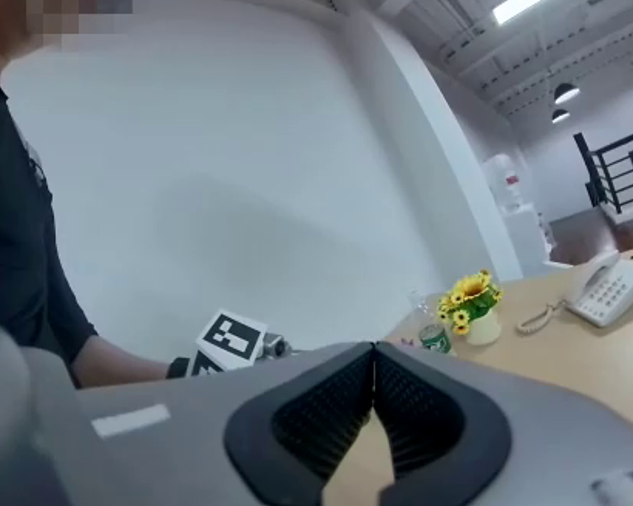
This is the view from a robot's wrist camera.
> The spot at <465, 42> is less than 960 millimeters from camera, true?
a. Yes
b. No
b
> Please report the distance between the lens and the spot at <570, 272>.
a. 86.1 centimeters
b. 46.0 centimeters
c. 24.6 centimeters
b
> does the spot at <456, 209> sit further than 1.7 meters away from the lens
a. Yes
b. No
b
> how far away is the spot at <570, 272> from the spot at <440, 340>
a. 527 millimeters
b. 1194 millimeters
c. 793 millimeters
a
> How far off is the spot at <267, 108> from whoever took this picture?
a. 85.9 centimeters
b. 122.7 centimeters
a
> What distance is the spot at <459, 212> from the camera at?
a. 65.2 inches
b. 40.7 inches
b
